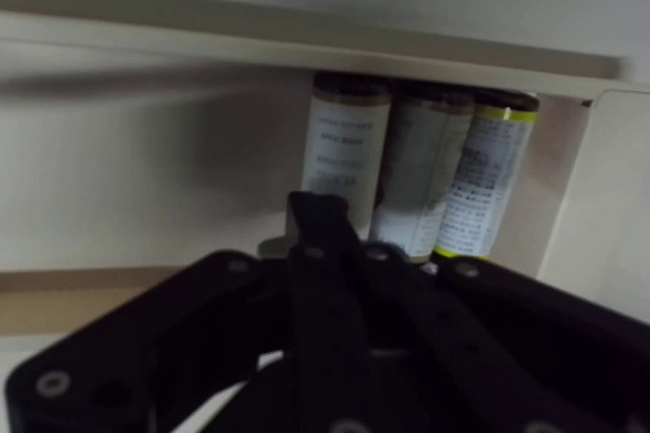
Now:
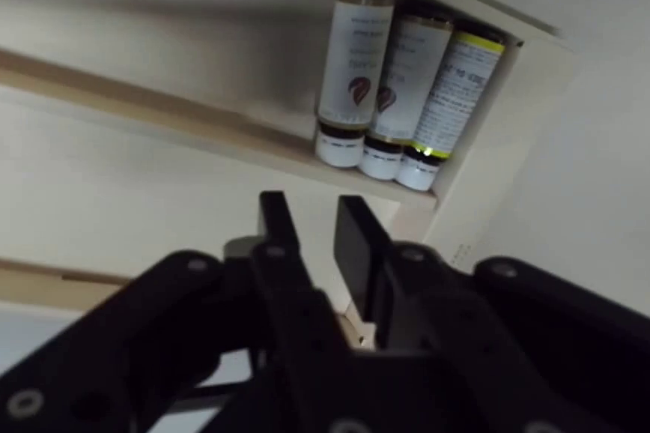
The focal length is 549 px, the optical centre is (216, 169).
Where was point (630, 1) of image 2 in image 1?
out of view
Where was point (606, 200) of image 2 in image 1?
out of view
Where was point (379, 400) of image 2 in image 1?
on the gripper
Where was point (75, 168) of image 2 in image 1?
hidden
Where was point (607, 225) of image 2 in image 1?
out of view
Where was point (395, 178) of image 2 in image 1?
hidden
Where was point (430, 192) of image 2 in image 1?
hidden
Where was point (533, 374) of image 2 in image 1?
on the gripper
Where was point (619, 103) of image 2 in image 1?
out of view
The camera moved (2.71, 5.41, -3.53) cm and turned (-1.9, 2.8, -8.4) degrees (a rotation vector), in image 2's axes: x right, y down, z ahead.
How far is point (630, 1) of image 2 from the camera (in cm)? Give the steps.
Same point in image 1: out of view, so can't triangulate
Depth by eye: about 27.7 cm
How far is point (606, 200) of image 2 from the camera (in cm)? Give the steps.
Same point in image 1: out of view, so can't triangulate
Depth by eye: about 33.7 cm
